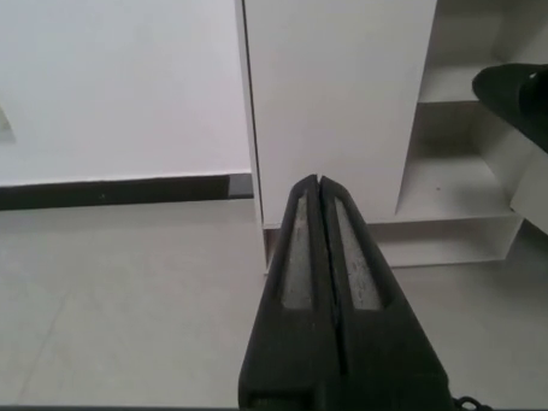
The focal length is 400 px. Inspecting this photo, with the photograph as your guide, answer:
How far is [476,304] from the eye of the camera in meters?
0.65

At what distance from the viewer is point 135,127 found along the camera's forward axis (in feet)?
2.45

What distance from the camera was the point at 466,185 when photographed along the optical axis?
665 millimetres

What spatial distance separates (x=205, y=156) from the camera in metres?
0.79

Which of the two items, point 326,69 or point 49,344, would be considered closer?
point 326,69

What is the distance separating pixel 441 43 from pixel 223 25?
1.220 feet

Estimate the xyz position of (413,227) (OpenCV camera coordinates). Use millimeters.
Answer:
(268, 41, 744)

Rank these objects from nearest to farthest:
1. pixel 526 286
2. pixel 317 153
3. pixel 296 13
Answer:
pixel 296 13 → pixel 317 153 → pixel 526 286

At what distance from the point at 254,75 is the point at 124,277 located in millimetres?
448

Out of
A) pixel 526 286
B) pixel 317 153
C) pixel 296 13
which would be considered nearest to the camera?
pixel 296 13

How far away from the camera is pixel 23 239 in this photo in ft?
2.56

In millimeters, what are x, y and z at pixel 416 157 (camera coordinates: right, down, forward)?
(267, -91, 728)

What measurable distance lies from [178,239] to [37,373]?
0.31 meters

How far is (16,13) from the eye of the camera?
0.62 metres

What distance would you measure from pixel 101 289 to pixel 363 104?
0.54 metres

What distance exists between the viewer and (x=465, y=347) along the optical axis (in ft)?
1.94

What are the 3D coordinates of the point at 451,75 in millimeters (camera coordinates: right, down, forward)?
(274, -202, 595)

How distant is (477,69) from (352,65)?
0.927 ft

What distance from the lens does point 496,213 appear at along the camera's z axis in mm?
613

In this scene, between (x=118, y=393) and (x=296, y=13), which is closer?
(x=296, y=13)

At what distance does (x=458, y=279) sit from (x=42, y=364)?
693 mm

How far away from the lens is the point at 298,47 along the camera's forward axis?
440mm
